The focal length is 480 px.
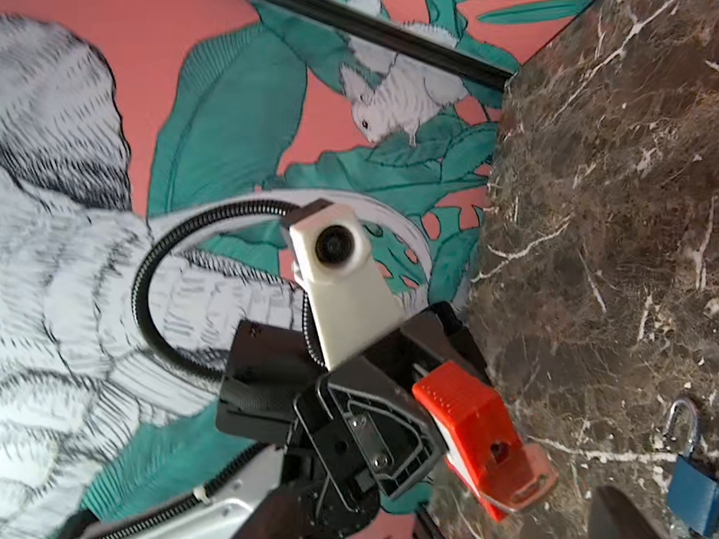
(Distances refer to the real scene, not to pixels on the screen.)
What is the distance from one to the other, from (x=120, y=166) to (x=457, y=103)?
55.9 centimetres

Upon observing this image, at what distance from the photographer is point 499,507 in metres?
0.15

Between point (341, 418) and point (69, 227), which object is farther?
point (69, 227)

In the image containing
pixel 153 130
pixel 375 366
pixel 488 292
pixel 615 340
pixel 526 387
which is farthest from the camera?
pixel 153 130

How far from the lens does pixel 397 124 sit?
851 mm

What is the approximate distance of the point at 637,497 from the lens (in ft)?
1.20

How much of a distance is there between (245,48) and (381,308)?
682 millimetres

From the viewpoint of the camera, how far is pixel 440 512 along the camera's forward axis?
0.74m

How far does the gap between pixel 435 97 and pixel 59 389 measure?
715mm

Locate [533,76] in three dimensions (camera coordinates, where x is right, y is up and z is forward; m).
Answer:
(0.280, 0.286, 0.714)

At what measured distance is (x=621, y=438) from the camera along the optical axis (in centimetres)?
39.4

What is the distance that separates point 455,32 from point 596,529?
2.768ft

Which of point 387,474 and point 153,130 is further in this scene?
point 153,130

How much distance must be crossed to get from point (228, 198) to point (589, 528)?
0.77 meters

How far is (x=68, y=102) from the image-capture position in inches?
30.33

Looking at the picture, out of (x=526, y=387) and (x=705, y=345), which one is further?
(x=526, y=387)

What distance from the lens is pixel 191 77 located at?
801 mm

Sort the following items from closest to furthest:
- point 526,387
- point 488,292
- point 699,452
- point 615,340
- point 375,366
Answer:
point 375,366, point 699,452, point 615,340, point 526,387, point 488,292

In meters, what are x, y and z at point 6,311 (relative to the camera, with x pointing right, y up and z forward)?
(-0.464, -0.048, 0.746)

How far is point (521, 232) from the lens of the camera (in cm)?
65.2

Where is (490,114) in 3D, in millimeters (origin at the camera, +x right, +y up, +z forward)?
(255, 278, 879)

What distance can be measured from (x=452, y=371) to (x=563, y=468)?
0.36m

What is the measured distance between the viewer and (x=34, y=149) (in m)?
0.76
